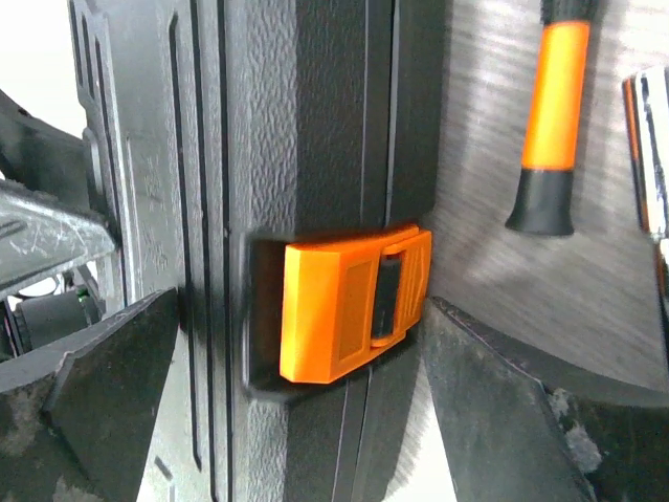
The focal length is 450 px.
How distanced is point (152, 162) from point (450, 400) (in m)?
0.112

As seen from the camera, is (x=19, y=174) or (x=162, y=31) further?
(x=19, y=174)

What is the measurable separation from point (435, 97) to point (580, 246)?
0.184 ft

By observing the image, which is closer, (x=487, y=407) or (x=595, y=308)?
(x=487, y=407)

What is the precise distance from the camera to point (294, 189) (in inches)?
4.08

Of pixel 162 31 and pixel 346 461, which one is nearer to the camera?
pixel 162 31

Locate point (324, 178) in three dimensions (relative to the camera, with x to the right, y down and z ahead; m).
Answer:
(-0.003, -0.017, 0.107)

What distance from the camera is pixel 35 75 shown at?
1.542ft

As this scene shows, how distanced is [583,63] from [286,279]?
85mm

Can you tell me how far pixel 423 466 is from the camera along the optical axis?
0.170 m

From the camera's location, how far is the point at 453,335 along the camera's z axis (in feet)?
0.388

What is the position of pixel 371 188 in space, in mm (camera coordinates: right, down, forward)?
(9, -16, 117)

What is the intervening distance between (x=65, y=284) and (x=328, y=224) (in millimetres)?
446

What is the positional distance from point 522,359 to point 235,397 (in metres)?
0.076

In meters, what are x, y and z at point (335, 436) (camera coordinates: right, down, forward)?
(0.000, 0.055, 0.133)

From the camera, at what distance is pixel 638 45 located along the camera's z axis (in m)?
0.104

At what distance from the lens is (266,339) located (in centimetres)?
11.6

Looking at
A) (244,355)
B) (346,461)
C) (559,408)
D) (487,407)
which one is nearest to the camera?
(559,408)

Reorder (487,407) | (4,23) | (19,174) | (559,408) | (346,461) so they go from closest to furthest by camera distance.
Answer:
1. (559,408)
2. (487,407)
3. (346,461)
4. (19,174)
5. (4,23)

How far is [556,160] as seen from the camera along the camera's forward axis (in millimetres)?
110

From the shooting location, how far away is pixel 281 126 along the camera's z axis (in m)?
0.101

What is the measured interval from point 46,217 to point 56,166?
70 millimetres

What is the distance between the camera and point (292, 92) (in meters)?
0.099
